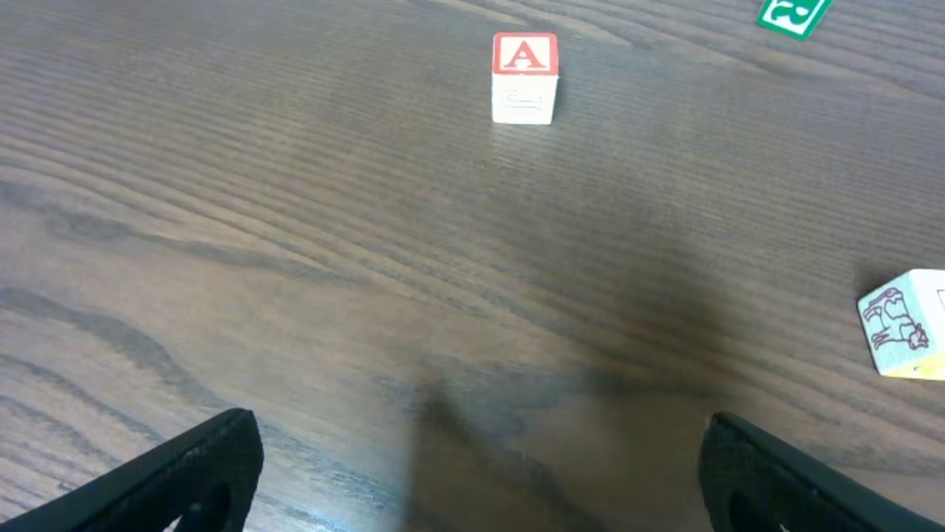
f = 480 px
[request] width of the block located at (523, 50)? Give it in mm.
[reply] 29 millimetres or so.
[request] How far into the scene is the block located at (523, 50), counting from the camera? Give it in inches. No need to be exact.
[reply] Approximately 9 inches.
